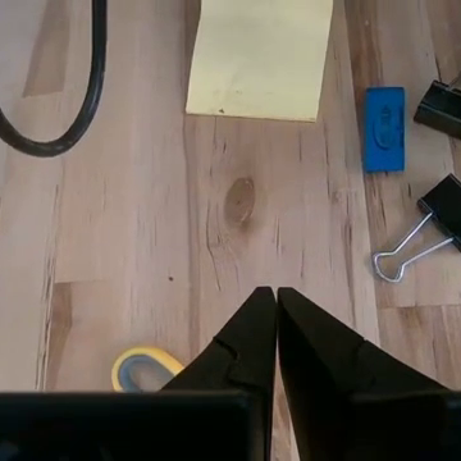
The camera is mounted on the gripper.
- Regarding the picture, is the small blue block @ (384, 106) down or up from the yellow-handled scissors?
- up
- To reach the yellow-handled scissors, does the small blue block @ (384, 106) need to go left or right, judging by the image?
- left
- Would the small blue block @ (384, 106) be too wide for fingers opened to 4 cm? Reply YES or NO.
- NO
